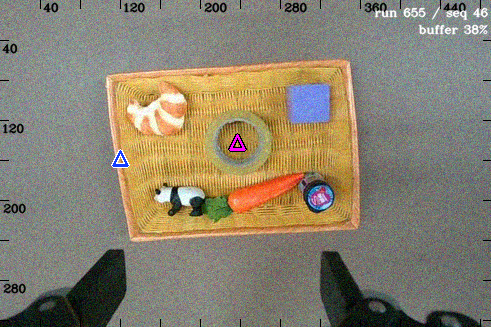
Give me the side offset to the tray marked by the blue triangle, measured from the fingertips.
Left: 0.196 meters
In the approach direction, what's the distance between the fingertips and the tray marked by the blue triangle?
0.390 meters
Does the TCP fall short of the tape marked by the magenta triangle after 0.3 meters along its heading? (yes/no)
Yes
